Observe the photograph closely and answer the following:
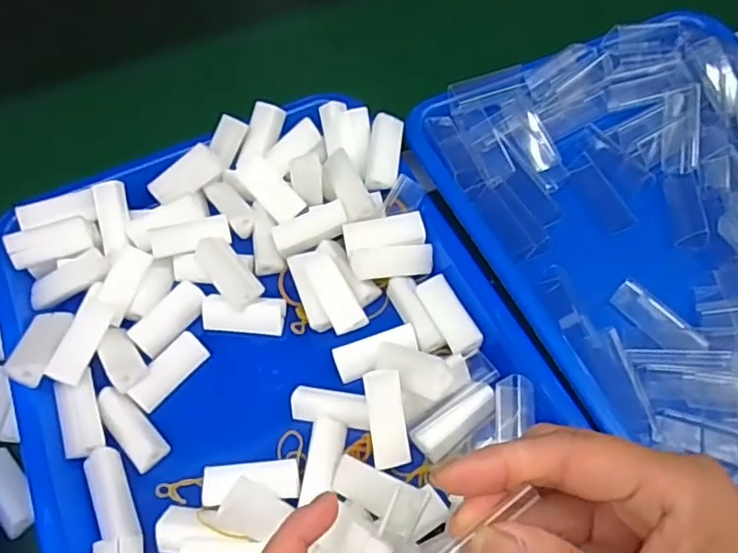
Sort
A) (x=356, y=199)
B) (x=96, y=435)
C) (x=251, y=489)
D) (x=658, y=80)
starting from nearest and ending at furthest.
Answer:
(x=251, y=489) → (x=96, y=435) → (x=356, y=199) → (x=658, y=80)

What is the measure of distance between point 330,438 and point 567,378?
122mm

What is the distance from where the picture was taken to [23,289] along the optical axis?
36.3 centimetres

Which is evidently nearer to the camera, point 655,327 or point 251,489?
point 251,489

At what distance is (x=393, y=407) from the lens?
0.302m

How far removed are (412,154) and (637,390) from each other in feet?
0.626

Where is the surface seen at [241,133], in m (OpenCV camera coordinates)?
(-0.082, -0.092, 0.400)

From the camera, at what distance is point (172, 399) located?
0.341 meters

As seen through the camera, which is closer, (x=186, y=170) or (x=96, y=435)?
(x=96, y=435)

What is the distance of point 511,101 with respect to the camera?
411mm

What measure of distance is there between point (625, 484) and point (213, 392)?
229mm

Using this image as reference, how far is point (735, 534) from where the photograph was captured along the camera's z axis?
0.178 meters

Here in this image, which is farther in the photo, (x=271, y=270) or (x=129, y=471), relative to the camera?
(x=271, y=270)

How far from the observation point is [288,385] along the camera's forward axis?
1.111ft

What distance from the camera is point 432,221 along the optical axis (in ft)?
1.192

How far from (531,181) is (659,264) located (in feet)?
0.296

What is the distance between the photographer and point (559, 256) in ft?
1.222

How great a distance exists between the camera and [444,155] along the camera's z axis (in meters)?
0.398

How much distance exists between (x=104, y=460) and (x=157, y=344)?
0.067m

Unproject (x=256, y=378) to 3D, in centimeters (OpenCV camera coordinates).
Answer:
(-6.2, 5.6, 34.5)

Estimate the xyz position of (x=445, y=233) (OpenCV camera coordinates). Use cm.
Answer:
(4.4, -2.5, 35.8)

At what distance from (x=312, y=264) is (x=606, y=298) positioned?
16.9 cm

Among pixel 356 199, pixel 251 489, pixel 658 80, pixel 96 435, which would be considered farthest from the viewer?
pixel 658 80
